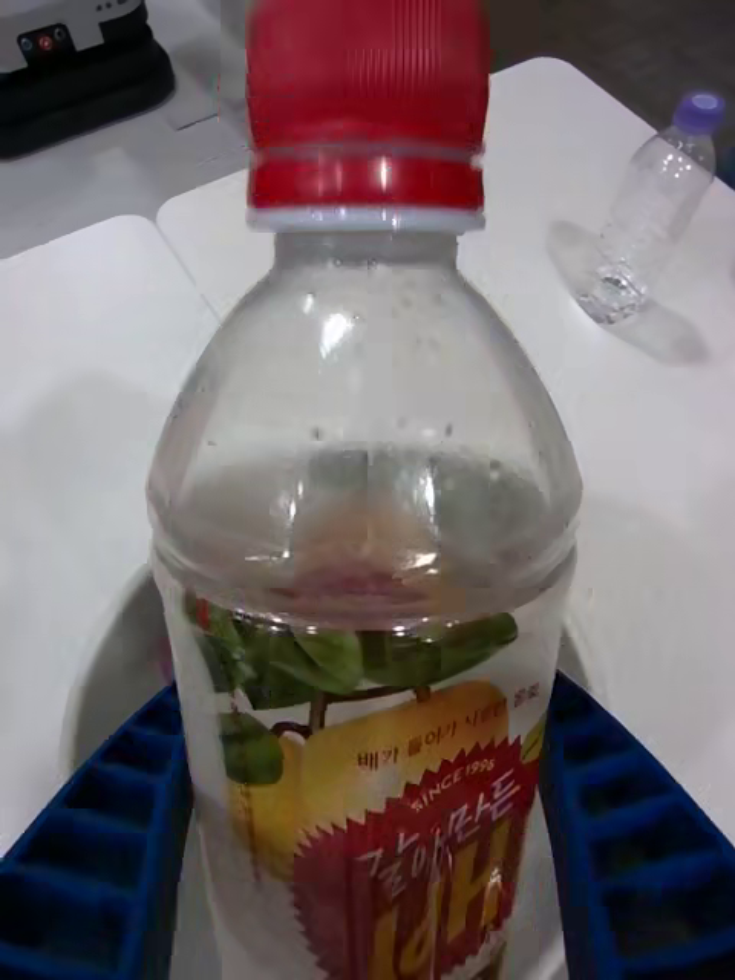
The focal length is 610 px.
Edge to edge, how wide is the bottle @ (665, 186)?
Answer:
Approximately 2.5 inches.
